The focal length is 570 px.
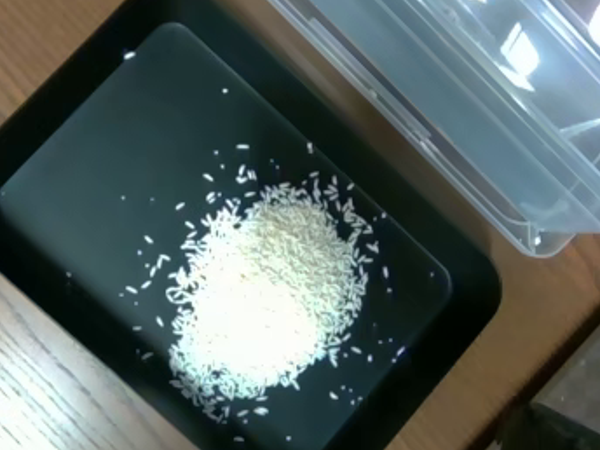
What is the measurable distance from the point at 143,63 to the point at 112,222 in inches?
3.91

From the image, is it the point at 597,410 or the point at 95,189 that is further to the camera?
the point at 597,410

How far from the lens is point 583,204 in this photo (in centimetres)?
30.7

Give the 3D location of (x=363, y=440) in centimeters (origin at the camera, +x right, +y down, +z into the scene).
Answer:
(3.8, 13.2, 34.9)

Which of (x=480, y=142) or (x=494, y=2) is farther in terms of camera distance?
(x=494, y=2)

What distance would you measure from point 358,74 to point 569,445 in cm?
31.4

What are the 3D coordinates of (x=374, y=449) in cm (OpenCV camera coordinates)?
(4.4, 13.5, 34.4)

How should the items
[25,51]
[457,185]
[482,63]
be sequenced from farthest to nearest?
[457,185] → [25,51] → [482,63]

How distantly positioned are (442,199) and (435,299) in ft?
0.209

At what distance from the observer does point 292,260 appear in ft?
1.152

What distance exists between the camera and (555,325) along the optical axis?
1.278 feet

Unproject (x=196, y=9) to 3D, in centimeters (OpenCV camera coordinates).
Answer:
(-6.4, -13.2, 34.5)

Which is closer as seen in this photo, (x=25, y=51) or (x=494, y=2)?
(x=25, y=51)

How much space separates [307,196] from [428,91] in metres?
0.092

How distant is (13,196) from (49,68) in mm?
81

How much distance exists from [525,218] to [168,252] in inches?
9.05

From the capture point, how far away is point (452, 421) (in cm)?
36.9

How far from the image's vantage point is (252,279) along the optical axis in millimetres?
345

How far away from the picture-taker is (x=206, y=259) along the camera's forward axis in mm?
340

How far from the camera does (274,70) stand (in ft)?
1.157

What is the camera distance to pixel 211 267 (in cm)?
34.0

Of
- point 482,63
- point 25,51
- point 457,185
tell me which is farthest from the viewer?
point 457,185

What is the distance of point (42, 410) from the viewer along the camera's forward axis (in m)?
0.315
